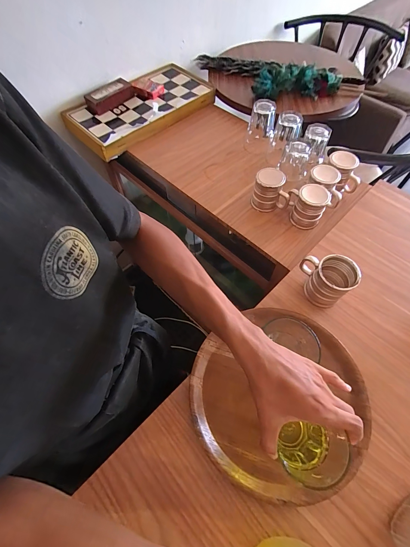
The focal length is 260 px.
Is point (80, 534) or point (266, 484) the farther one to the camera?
point (266, 484)

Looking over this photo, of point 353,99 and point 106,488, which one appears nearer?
point 106,488

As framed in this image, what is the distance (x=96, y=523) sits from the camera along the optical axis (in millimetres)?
278

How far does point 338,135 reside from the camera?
157.0 centimetres

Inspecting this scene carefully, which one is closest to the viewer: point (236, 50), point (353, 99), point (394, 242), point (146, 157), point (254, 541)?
point (254, 541)

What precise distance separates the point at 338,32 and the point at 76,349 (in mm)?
1893

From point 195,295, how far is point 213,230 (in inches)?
21.68

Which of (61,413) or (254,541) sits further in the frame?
(254,541)

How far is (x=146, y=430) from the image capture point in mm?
426

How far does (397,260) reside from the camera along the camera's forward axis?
585 mm

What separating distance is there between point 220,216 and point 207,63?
2.414 ft

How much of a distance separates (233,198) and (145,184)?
386 millimetres

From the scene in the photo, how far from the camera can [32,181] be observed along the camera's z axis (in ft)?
0.723

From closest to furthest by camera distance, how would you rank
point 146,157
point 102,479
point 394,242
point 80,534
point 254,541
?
point 80,534 → point 254,541 → point 102,479 → point 394,242 → point 146,157

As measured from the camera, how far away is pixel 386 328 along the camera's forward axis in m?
0.509

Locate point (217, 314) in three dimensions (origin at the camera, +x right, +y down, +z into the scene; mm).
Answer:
(15, 50, 315)

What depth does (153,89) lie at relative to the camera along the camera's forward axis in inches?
36.62

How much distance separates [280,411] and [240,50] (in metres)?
1.467

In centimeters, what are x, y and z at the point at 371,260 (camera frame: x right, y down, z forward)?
(37.9, -2.9, 58.7)

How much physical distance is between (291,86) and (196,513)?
1.217 meters

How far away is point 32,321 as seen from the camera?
0.236 meters

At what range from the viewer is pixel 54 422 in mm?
303

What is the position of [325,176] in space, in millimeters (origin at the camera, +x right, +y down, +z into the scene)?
(302, -243, 649)
